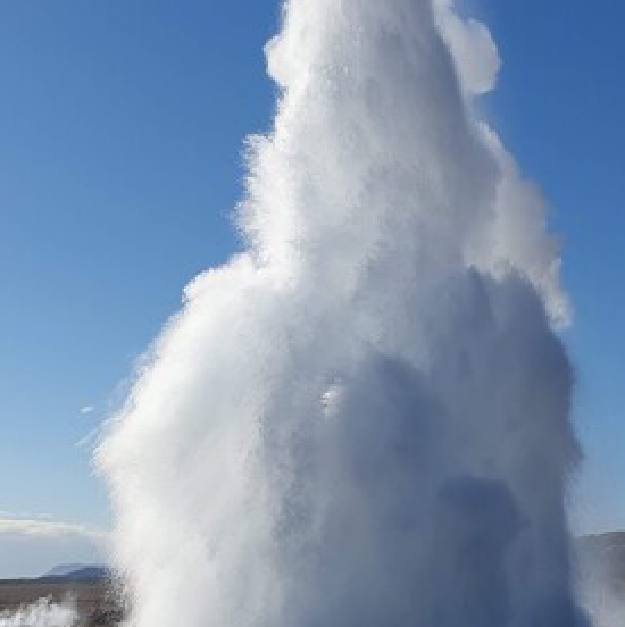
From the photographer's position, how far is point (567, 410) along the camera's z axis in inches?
937

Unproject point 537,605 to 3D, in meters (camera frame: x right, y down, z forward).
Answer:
(3.69, 4.77, 21.57)

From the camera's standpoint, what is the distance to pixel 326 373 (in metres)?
22.2

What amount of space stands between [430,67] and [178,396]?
7685 millimetres

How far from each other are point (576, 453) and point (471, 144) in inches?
236

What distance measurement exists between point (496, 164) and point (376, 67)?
9.60 feet

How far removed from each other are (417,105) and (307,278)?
3893 millimetres

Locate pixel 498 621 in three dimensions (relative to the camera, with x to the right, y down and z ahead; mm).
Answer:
(2989, 4921, 21102)

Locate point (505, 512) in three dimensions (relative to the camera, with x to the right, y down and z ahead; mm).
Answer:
(3153, 3236, 21654)

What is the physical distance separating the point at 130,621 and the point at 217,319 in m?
5.92

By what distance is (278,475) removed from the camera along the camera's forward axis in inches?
845

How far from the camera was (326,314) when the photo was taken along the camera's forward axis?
75.4ft

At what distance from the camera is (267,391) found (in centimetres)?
2209

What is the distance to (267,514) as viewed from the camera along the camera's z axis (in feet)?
70.5

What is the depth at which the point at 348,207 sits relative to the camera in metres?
23.9

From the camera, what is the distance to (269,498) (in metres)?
21.5

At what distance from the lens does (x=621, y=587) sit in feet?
96.1

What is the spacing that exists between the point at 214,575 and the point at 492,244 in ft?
27.3
